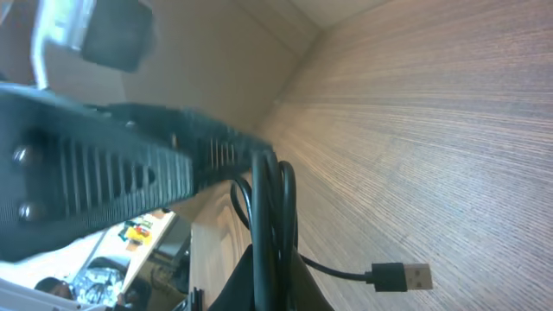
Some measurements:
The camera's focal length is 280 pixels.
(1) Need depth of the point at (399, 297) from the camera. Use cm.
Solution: 24.2 cm.
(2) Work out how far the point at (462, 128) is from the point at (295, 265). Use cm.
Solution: 28.1 cm.
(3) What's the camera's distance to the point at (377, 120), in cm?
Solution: 40.6 cm.
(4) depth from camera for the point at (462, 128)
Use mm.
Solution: 279 mm.
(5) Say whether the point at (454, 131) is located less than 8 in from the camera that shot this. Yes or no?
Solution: No.
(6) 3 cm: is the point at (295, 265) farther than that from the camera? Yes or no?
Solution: Yes.
